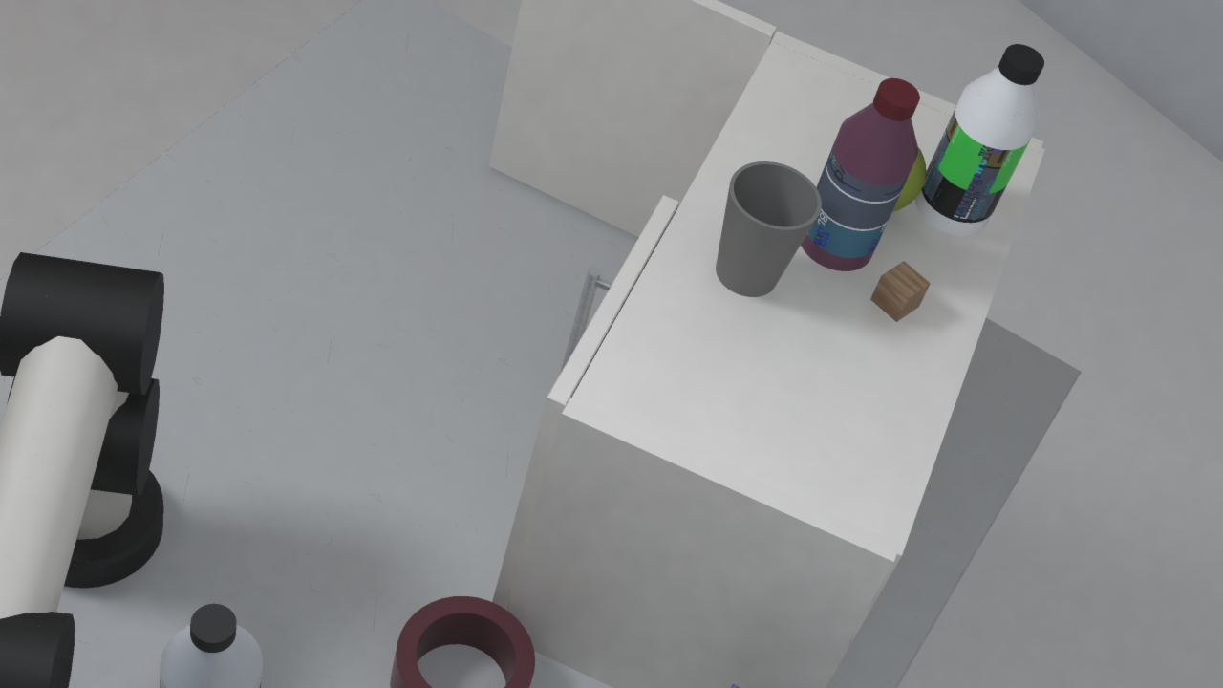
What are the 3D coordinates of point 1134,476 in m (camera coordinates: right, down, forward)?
(0.794, 0.201, 2.686)

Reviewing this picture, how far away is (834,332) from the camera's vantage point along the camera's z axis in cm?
129.1

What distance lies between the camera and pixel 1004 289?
2.893 meters

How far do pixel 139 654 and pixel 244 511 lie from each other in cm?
15.1

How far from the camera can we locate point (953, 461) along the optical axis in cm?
162.2

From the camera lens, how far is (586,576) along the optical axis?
1313 mm

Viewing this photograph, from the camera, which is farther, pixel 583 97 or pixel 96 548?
pixel 583 97

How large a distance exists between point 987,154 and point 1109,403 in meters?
1.558

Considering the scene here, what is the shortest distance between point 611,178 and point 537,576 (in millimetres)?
486

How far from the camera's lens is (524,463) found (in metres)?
1.526

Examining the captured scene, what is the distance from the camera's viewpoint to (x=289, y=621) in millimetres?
1385

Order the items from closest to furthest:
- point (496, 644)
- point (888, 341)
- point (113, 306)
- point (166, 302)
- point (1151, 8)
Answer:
point (113, 306) < point (888, 341) < point (496, 644) < point (166, 302) < point (1151, 8)

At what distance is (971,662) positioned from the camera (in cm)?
241.2

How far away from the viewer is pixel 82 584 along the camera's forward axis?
136.0cm

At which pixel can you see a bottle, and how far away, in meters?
(982,144), 1.312 meters

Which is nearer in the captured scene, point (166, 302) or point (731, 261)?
point (731, 261)

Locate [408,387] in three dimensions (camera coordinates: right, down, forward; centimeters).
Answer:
(-17.8, 3.8, 155.5)

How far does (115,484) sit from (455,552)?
0.973 feet
